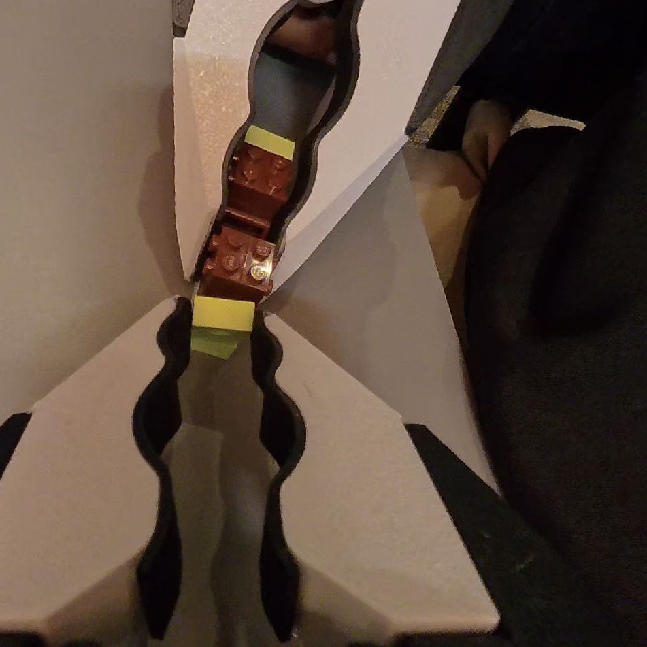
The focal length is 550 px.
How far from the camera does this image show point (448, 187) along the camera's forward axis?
336 mm

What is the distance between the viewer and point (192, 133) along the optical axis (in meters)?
0.15

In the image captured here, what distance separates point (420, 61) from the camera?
6.31 inches

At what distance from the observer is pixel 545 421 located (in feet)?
0.64

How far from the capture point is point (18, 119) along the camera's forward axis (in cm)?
17.0

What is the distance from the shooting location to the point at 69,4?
200 millimetres
